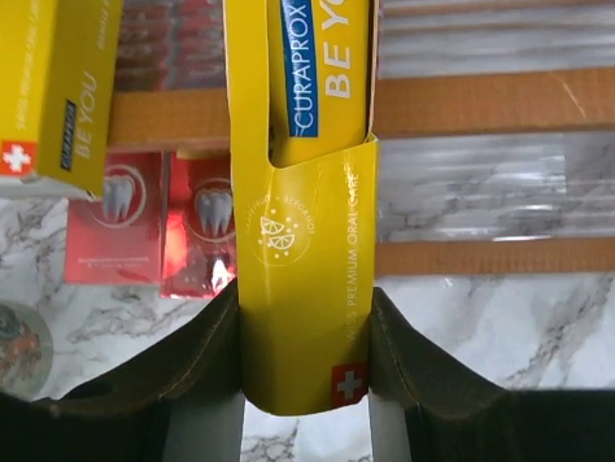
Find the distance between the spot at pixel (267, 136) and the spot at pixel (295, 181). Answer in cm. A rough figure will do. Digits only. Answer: 1
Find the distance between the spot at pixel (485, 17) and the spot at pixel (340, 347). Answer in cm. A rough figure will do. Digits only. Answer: 29
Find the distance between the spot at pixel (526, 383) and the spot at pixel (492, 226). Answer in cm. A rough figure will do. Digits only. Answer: 10
